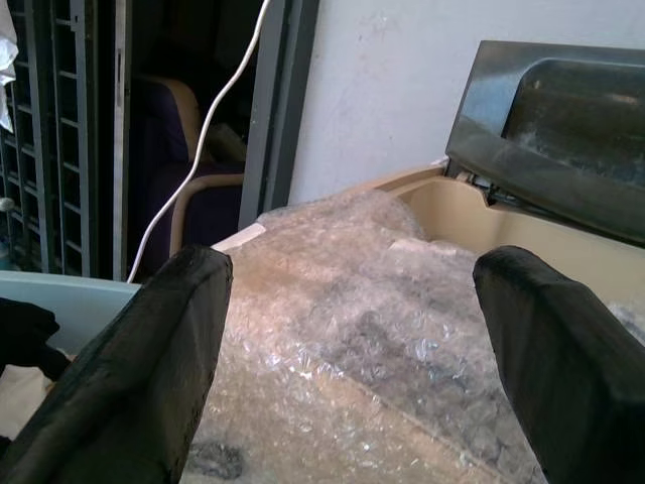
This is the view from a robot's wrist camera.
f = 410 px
camera to the spot at pixel (458, 464) distance pls
a. 23.7 centimetres
b. 13.6 centimetres
c. 7.9 centimetres
-> b.
Report the depth value at the spot at pixel (368, 461).
a. 30.0 centimetres
b. 60.6 centimetres
c. 14.9 centimetres
-> c.
what's the gap in depth from the spot at pixel (296, 331) to the spot at pixel (529, 85)
a. 25.9 centimetres
b. 108.1 centimetres
c. 52.9 centimetres
-> a.
